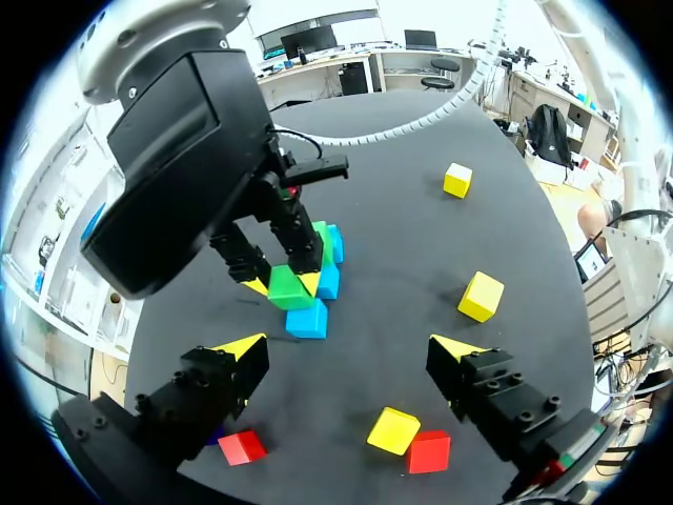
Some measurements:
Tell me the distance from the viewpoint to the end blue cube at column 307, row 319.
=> 7.2 inches
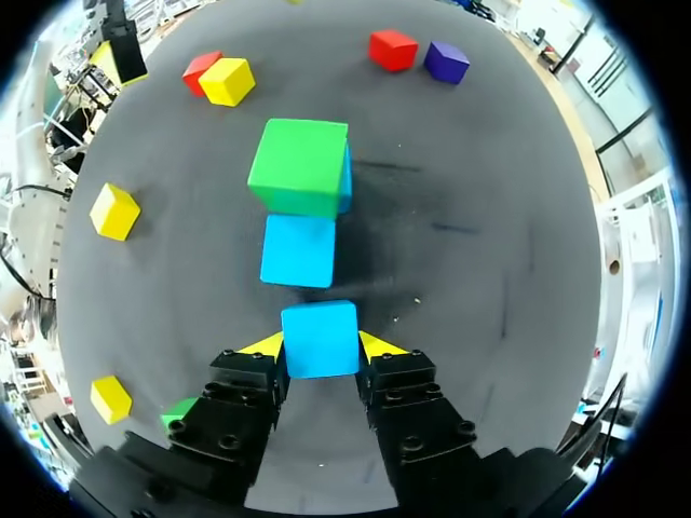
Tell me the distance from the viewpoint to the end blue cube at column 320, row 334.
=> 3.3 inches
